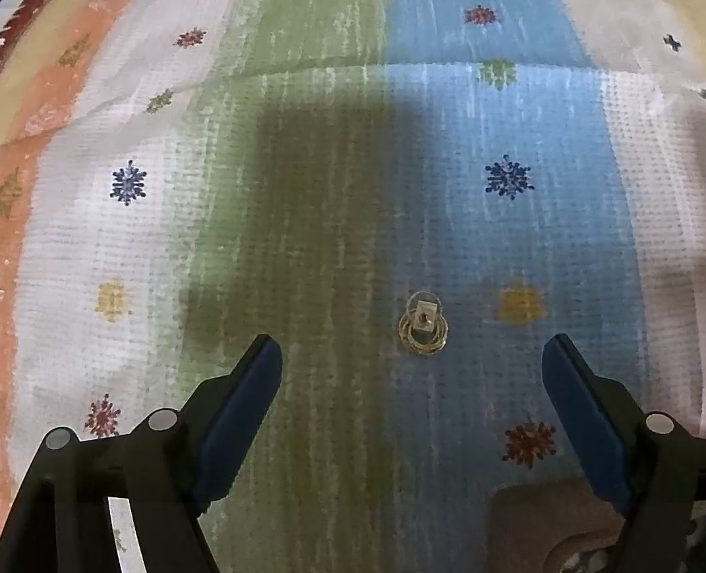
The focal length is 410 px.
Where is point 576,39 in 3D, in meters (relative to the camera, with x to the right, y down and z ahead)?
(0.130, -0.145, 0.181)

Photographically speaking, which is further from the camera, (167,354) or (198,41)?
(198,41)

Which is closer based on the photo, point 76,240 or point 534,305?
point 534,305

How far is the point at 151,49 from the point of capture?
217 millimetres

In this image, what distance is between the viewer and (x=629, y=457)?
62 mm

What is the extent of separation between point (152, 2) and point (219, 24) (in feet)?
0.301

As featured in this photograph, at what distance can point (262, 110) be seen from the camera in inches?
7.49

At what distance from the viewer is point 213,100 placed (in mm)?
195

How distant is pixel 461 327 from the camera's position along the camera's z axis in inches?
6.24

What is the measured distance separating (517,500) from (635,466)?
93mm

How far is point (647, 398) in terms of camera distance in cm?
13.9

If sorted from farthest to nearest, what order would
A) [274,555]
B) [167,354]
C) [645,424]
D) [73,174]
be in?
[73,174], [167,354], [274,555], [645,424]

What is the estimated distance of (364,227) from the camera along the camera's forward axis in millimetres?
172

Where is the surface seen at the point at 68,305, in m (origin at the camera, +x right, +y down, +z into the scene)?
(-0.152, 0.015, 0.177)

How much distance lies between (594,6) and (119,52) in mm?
338

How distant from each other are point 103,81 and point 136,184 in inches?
4.27

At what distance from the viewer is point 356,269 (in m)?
0.168

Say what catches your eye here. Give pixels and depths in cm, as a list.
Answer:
- tan box (536, 534): 13.2 cm
- striped cloth (337, 170): 17.9 cm
